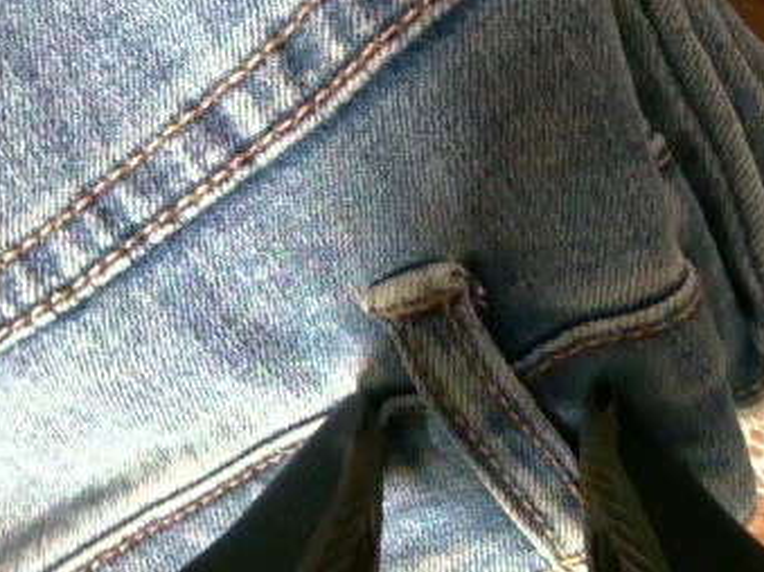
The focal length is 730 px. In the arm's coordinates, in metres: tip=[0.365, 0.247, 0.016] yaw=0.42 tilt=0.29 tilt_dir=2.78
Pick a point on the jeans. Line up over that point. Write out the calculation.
Jeans: at (285, 111)
Spot straight below the gripper: (479, 437)
Error right in the image ≈ -0.030 m
Error up in the image ≈ 0.042 m
Image right, in the arm's axes = (cos(yaw), sin(yaw)) = (cos(0.42), sin(0.42)) = (0.913, 0.408)
Image up, in the arm's axes = (-sin(yaw), cos(yaw)) = (-0.408, 0.913)
Move = error right * image right + error up * image up = -0.030 * (0.913, 0.408) + 0.042 * (-0.408, 0.913) = (-0.045, 0.026) m
Goal = tip + move = (0.365, 0.247) + (-0.045, 0.026) = (0.320, 0.273) m
Distance to move = sqrt((-0.045)^2 + 0.026^2) = 0.052 m
Already lined up (within 0.02 m)? 0.052 >= 0.02, so no
